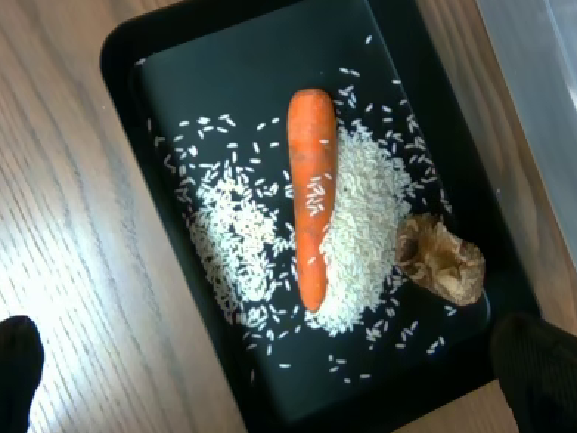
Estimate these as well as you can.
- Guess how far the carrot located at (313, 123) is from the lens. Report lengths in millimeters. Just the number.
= 290
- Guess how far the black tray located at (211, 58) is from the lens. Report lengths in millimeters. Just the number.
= 308
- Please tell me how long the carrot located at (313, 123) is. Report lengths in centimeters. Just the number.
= 13.7
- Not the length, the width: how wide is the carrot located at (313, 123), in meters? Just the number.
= 0.024
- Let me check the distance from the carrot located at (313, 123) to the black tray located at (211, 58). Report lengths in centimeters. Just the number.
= 7.9
